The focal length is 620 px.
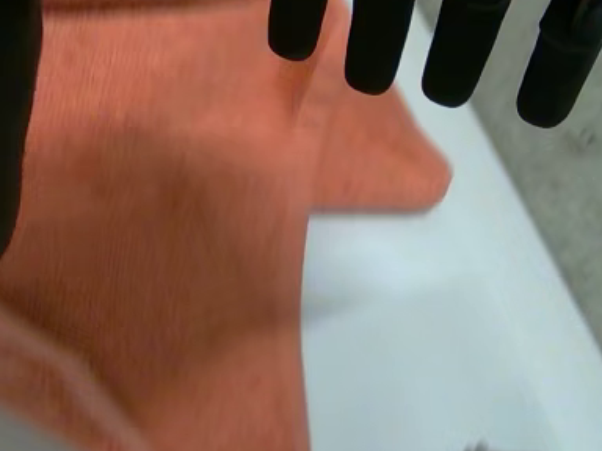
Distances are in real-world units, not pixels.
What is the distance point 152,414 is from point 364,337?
0.436 ft

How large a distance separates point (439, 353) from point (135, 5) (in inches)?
9.29

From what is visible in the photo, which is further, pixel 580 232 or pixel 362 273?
pixel 580 232

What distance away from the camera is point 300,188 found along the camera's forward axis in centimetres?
29.5

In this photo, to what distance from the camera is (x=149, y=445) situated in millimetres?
188

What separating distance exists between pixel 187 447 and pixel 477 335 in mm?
238

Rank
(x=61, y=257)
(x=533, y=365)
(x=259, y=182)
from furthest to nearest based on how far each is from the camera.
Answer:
(x=533, y=365) → (x=259, y=182) → (x=61, y=257)

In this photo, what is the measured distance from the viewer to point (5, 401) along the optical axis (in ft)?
0.537

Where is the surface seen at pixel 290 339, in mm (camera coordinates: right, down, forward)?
(-4, 46, 249)

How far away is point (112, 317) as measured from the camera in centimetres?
19.7

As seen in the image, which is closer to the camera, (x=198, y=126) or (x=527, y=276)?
(x=198, y=126)

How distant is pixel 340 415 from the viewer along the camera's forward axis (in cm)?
26.3

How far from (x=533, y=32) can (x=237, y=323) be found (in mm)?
467

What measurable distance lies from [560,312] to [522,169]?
143 millimetres

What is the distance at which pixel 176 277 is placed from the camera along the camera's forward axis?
21.9 cm

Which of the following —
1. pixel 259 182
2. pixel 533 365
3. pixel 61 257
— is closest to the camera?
pixel 61 257

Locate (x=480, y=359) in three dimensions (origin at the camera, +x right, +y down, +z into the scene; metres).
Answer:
(0.108, 0.081, 0.373)

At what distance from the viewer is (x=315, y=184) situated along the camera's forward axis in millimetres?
322

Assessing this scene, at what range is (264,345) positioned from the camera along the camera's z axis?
236 mm

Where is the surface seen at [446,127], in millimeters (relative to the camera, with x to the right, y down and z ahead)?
(121, -81, 521)

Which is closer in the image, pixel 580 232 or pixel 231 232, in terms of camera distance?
pixel 231 232

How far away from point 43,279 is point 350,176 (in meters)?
0.202

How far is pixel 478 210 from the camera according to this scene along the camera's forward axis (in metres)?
0.485
